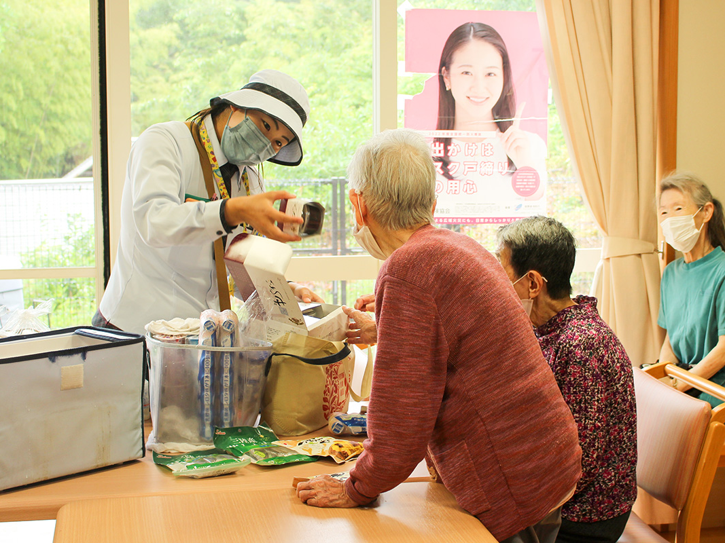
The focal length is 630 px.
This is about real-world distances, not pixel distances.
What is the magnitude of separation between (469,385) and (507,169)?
2.26 meters

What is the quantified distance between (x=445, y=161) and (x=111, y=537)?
2494 mm

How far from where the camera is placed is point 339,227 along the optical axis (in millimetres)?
3111

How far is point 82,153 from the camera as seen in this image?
113 inches

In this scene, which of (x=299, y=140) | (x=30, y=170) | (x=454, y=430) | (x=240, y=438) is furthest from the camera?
(x=30, y=170)

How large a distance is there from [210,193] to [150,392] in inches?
24.2

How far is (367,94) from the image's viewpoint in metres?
3.08

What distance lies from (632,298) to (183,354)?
235cm

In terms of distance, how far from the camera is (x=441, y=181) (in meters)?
3.11

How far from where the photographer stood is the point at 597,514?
4.74ft

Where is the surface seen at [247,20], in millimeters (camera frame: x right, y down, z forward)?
(-535, -1170, 2929)

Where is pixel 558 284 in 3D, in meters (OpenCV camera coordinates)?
(0.50, 0.03, 1.59)

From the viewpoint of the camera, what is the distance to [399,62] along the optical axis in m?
3.06

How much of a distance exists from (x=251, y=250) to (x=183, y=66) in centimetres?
191

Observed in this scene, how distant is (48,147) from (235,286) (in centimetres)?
151

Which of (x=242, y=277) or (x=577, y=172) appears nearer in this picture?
(x=242, y=277)

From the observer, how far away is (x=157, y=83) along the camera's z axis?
288 centimetres

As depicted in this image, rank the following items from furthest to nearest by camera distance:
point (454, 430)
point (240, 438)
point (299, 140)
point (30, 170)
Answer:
point (30, 170), point (299, 140), point (240, 438), point (454, 430)

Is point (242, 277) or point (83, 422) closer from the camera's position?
point (83, 422)

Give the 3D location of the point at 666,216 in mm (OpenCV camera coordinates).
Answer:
(1309, -239, 2685)

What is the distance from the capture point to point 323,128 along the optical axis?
305cm

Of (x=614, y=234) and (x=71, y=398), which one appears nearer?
(x=71, y=398)

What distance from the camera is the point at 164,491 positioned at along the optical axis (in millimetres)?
1142
